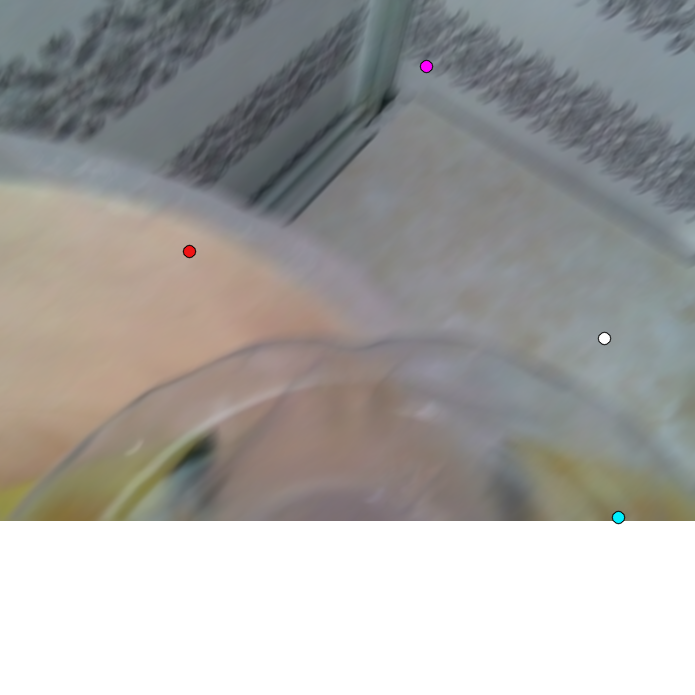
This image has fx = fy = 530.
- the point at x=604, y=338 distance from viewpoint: 19 inches.
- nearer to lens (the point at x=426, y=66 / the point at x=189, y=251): The point at x=189, y=251.
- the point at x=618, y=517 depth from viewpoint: 3 inches.
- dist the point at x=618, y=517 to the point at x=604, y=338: 18 inches.
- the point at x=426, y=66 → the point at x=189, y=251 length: 19 inches.
